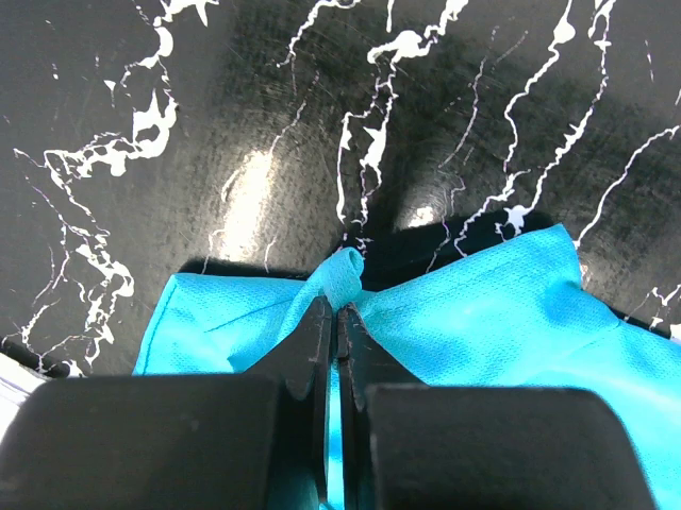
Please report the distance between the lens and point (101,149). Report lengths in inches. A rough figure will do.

7 inches

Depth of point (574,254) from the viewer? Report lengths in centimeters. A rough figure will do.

16 centimeters

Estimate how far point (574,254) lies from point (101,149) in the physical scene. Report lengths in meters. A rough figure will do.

0.20 meters

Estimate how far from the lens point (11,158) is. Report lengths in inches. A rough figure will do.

7 inches

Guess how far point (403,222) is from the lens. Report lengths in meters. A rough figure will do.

0.18 meters

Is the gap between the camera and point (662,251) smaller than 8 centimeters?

no

